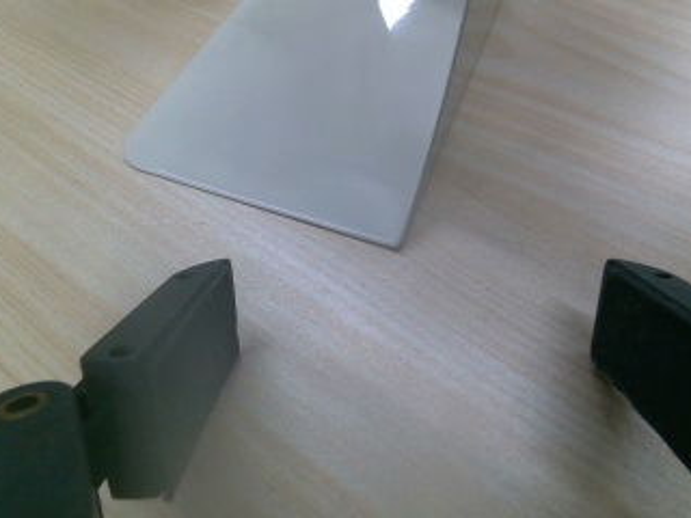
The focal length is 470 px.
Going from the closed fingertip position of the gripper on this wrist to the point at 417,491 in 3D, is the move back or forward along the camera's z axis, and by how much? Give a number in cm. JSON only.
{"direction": "back", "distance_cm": 2.1}

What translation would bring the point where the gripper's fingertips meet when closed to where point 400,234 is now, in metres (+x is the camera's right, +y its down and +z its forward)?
(-0.001, -0.013, 0.007)

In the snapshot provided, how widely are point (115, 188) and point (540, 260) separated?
4.46 inches

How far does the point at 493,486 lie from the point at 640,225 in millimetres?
75

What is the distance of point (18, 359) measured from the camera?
0.357 ft

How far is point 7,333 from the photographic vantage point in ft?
0.367

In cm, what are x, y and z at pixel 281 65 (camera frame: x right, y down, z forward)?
(-2.0, -6.1, 15.0)

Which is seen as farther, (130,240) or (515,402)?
(130,240)

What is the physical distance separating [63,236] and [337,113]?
8.1cm

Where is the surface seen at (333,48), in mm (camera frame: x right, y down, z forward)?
(-4, -68, 152)

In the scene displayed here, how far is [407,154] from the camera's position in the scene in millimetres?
131

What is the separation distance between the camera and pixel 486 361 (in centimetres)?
10.2

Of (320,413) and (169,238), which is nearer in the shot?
(320,413)

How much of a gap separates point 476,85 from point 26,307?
0.136 meters

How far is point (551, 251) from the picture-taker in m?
0.114

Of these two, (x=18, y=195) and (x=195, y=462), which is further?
(x=18, y=195)

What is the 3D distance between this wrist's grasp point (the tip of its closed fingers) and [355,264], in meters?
0.014

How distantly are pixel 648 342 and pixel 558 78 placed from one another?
99mm

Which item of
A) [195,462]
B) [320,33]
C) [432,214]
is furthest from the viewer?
[320,33]

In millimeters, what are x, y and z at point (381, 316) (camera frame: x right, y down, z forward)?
(8, 13, 108)

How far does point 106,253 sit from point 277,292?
4.5 cm

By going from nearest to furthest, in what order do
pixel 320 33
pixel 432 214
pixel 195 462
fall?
pixel 195 462, pixel 432 214, pixel 320 33

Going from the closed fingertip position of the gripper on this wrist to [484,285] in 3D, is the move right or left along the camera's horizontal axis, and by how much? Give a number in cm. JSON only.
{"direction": "right", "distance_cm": 1.8}

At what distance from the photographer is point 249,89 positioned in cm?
14.6

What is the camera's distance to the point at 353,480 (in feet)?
0.303

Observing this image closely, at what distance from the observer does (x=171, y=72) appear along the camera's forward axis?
0.498 feet

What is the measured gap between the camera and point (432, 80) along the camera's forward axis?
14.4 cm
